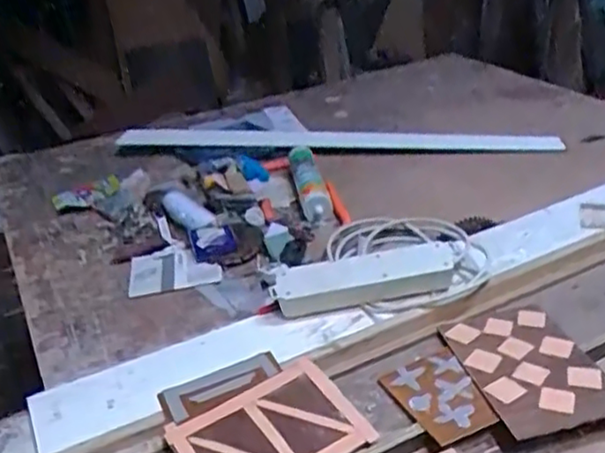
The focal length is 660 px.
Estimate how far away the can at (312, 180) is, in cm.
113.8
